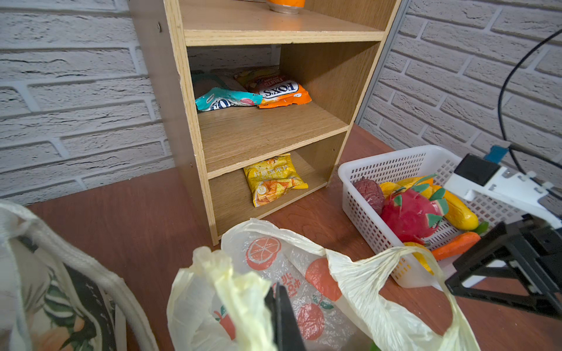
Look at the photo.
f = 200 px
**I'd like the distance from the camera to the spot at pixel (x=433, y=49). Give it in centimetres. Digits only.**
57.7

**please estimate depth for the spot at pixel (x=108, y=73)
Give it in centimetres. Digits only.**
36.8

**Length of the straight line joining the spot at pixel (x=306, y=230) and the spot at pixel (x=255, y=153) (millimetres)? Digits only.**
208

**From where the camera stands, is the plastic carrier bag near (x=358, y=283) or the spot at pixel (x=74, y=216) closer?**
plastic carrier bag near (x=358, y=283)

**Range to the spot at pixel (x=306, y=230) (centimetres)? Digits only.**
43.1

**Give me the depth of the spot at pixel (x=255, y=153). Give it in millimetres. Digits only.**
314

